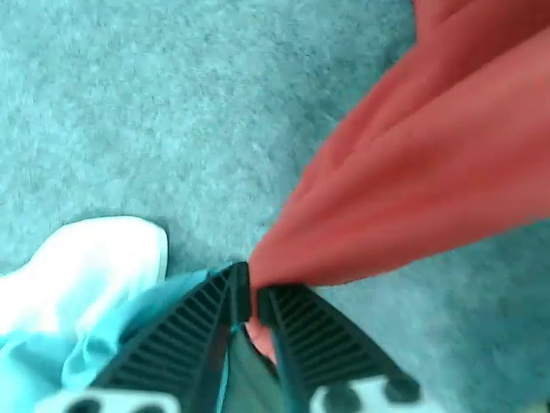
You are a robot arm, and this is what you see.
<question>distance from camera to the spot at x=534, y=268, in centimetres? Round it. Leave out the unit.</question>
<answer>20</answer>
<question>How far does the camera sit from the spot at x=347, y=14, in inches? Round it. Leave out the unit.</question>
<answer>9</answer>
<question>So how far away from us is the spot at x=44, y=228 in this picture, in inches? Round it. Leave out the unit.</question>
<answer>12</answer>
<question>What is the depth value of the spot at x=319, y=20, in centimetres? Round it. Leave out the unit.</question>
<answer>23</answer>
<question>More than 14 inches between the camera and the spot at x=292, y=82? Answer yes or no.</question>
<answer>No</answer>
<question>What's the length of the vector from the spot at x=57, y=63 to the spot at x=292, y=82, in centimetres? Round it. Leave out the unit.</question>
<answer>18</answer>
